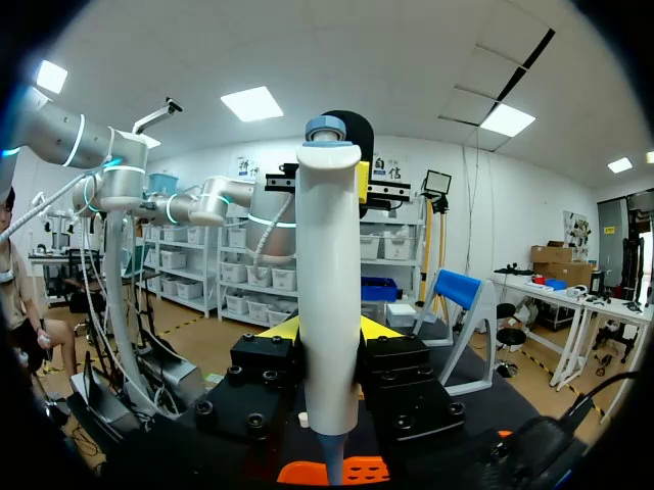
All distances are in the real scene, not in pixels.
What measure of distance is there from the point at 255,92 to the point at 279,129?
0.901 meters

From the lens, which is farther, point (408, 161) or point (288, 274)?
point (408, 161)

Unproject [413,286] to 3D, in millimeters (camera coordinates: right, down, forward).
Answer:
(1004, 587, 2471)

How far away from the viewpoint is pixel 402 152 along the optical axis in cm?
267.6

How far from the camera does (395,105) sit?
198.8 cm

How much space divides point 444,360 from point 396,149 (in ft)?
9.052

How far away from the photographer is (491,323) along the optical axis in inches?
12.94

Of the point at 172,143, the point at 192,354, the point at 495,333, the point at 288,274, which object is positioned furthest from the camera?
the point at 172,143

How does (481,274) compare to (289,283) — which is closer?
(289,283)

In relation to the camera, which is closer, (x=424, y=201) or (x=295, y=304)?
(x=424, y=201)

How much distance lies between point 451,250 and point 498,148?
5.996 ft

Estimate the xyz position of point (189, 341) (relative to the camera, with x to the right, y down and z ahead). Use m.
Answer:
(-1.450, 1.053, 1.666)

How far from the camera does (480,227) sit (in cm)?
248.3

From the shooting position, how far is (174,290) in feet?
8.609

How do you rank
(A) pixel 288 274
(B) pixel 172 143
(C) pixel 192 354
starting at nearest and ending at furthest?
(C) pixel 192 354
(A) pixel 288 274
(B) pixel 172 143

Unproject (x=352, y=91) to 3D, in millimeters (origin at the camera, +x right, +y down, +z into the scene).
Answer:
(211, -1513, 1836)

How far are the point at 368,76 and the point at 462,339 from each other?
2110mm

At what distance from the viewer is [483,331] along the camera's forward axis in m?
2.153

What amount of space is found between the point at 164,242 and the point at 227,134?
1932 mm

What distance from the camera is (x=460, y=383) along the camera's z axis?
0.371 m

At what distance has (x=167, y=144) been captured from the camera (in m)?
2.736

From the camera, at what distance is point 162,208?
704 millimetres

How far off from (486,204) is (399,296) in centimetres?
189.9
